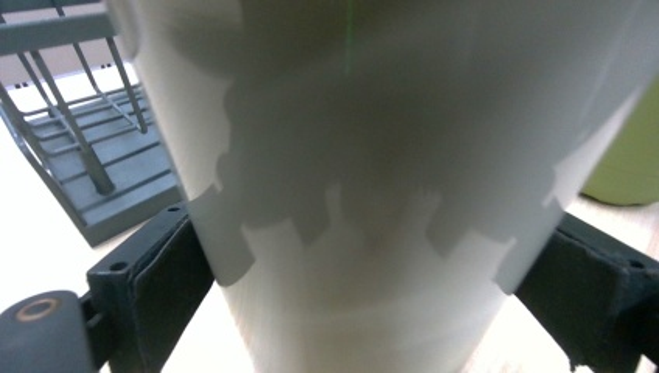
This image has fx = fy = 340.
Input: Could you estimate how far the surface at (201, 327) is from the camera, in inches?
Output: 5.6 in.
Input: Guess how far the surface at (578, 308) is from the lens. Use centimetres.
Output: The surface at (578, 308) sits about 6.8 cm away.
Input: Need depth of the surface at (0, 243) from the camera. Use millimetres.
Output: Depth: 178 mm.
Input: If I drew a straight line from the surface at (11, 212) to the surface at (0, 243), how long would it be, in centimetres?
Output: That's roughly 2.7 cm.
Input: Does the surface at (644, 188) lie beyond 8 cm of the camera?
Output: Yes.
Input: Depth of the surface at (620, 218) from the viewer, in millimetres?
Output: Depth: 194 mm.
